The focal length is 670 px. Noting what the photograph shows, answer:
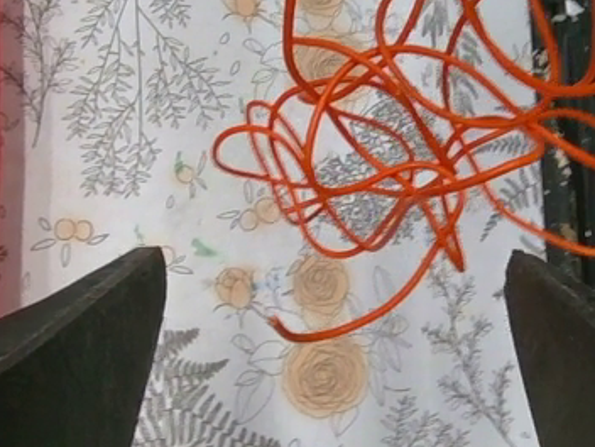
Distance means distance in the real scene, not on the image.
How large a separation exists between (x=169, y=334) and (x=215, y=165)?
0.20 meters

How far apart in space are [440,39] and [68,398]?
300mm

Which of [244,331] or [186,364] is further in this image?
[244,331]

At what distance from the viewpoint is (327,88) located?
1.047 feet

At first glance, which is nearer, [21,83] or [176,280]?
[176,280]

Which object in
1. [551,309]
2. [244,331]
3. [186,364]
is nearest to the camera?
[551,309]

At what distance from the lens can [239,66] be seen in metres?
0.32

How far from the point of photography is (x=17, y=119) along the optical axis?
1.013 ft

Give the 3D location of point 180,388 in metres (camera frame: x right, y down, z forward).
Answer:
(-0.021, 0.030, 0.125)

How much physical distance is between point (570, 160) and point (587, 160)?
0.01 m

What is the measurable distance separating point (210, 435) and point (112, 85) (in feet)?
0.55

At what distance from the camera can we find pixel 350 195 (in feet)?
1.05

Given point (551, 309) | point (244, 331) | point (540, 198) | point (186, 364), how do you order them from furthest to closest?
point (540, 198), point (244, 331), point (186, 364), point (551, 309)

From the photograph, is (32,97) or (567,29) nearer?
(32,97)

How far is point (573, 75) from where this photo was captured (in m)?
0.34

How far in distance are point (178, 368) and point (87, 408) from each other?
1.69 inches

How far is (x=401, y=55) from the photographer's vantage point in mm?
331

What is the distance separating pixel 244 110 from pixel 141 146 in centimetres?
5.1

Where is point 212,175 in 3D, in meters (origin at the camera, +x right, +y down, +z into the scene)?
(-0.040, -0.023, 0.315)

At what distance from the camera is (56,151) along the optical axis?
0.31 metres

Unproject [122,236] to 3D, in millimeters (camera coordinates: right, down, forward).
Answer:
(-79, 5, 308)

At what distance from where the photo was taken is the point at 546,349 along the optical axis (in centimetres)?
8.8

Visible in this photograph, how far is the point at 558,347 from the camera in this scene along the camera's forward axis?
0.291ft
